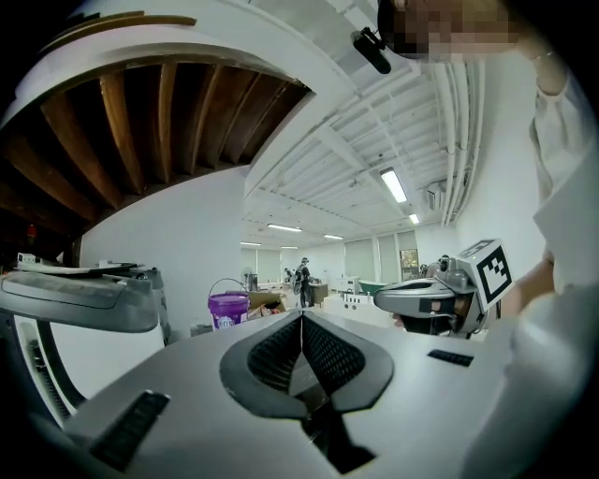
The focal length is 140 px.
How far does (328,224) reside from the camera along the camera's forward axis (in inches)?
182.88

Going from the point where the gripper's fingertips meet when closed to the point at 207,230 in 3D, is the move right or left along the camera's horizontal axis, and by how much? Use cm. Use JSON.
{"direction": "left", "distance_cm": 101.8}

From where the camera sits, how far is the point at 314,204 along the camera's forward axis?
339.0 cm

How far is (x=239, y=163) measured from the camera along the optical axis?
1.652 metres

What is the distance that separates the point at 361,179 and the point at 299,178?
1.044 meters

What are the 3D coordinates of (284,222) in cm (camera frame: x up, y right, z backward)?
(56.3, -49.2, -450.8)

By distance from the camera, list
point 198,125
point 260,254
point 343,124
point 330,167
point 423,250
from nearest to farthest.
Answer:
point 198,125 → point 343,124 → point 330,167 → point 423,250 → point 260,254

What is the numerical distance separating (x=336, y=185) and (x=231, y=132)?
194.7 cm

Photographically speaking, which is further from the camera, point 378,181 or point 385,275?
point 385,275

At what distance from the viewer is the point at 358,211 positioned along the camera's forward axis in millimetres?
3746

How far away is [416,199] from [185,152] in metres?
4.371

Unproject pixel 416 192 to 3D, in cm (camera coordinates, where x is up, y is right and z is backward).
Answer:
(106.3, 263.1, -253.9)

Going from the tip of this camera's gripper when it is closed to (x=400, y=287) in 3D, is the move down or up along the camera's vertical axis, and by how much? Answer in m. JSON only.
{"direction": "down", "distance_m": 0.024}

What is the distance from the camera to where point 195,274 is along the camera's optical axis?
1.259 m

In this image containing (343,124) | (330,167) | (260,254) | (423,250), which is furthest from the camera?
(260,254)

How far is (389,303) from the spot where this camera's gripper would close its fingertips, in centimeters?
12.7

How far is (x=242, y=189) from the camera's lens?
5.819 feet

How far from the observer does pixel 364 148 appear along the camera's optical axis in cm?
164.7

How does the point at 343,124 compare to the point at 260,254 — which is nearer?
the point at 343,124

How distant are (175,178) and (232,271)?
4.025 feet

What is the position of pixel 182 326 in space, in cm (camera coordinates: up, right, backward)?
(-91.4, -122.2, -107.9)

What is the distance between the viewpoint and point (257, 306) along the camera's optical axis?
1189mm

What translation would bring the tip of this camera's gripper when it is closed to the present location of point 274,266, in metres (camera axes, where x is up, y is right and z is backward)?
(-1.066, -1.041, -5.708)

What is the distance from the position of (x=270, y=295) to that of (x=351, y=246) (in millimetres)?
4896

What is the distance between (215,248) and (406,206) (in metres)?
4.374

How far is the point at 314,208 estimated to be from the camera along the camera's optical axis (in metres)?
3.495

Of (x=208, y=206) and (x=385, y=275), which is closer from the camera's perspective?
(x=208, y=206)
